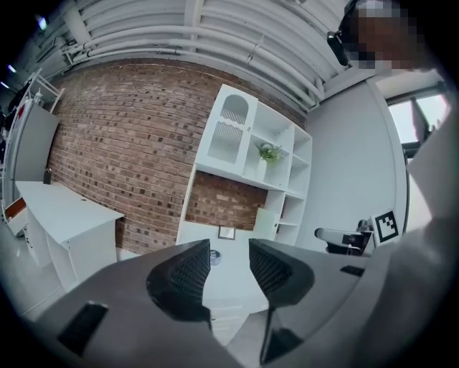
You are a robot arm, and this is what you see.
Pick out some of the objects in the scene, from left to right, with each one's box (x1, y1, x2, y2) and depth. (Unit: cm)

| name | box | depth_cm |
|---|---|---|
| white cabinet | [181, 85, 312, 244] | 69.2 |
| round grey object | [210, 249, 222, 266] | 57.5 |
| small picture frame | [218, 226, 236, 240] | 89.5 |
| white vase | [256, 159, 268, 182] | 82.8 |
| green potted plant | [257, 144, 280, 181] | 77.4 |

